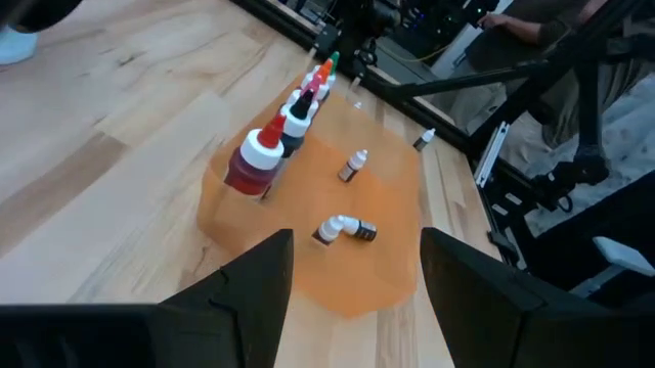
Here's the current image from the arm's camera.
Where along the depth axis is the spot at (x=213, y=145), counting from the camera? Depth: 34.5 centimeters.
Can you measure the spot at (x=144, y=217) to the spot at (x=250, y=73)? Roughly 30.9 centimeters in a straight line.
Estimate the distance between the camera and the spot at (x=588, y=25). Maybe 58.8 centimeters.
Say the depth of the spot at (x=323, y=338). The spot at (x=323, y=338) sits about 26.4 centimeters away.
